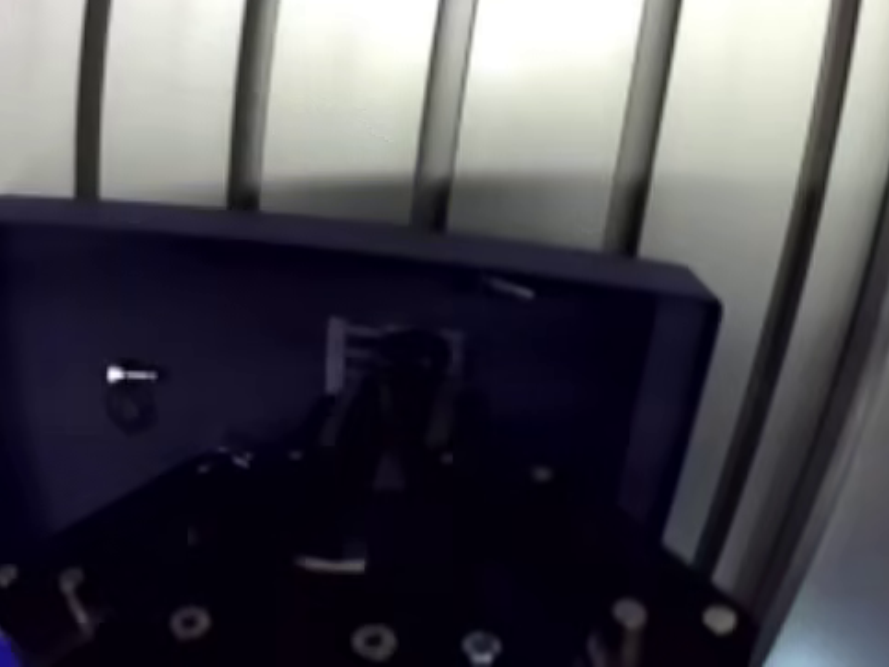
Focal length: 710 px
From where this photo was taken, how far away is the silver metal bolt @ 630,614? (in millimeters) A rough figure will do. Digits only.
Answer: 96
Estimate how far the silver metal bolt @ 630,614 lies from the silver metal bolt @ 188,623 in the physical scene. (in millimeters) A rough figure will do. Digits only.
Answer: 62
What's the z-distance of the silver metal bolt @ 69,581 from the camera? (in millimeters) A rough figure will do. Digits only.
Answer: 94
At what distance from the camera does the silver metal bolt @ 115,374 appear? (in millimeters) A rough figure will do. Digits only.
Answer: 174
